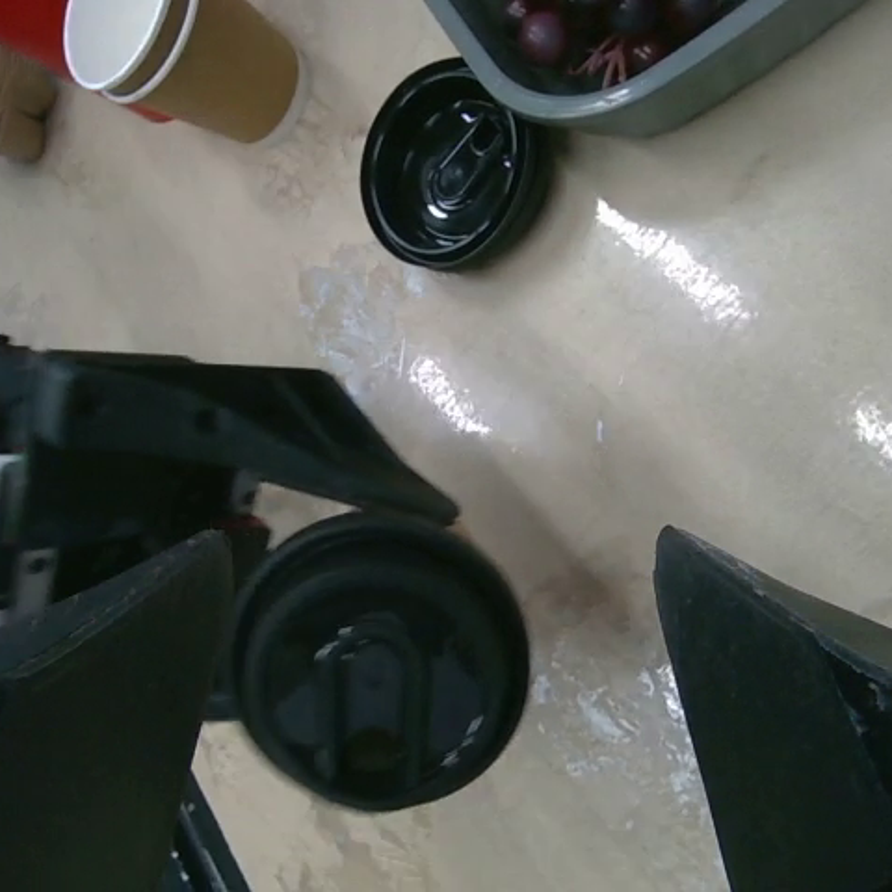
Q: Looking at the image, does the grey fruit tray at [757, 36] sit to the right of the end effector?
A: Yep.
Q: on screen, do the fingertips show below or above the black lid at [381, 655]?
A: Above.
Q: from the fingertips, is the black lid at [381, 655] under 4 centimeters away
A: Nope.
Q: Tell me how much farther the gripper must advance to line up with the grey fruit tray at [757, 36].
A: 17.7 centimeters.
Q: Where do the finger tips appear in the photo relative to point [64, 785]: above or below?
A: Above.
